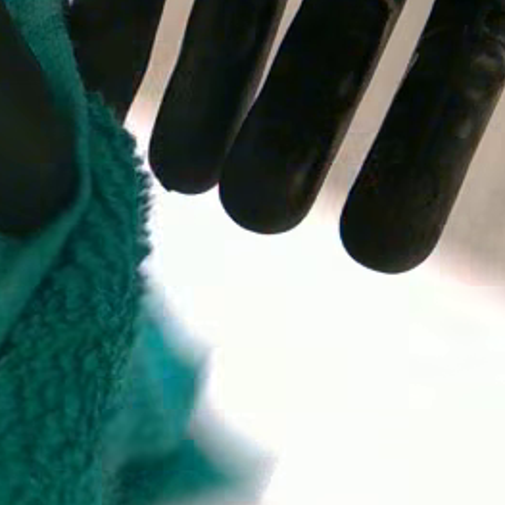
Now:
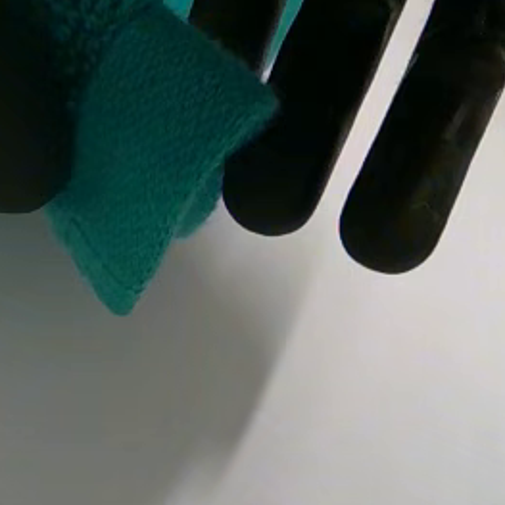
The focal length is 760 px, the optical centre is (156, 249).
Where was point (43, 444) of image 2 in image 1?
out of view
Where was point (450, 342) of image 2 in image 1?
out of view
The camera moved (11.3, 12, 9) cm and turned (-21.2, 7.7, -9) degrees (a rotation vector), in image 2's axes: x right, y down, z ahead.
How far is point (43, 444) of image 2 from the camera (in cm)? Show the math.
In image 1: out of view, so can't triangulate
Depth: about 14.7 cm
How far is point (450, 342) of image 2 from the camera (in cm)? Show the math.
In image 1: out of view, so can't triangulate
Depth: about 24.9 cm
